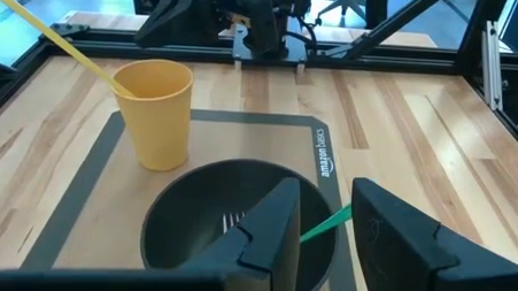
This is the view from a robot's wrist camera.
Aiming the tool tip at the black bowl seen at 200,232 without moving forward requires 9.8 cm to the left and 15.0 cm down.
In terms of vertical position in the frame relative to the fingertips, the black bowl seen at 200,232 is further down.
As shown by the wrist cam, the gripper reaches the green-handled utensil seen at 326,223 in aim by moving down.
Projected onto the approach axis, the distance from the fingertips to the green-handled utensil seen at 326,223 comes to 16.2 cm.
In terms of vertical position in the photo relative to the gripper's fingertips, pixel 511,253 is further down.
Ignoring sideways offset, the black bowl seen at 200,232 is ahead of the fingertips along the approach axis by 19.5 cm.
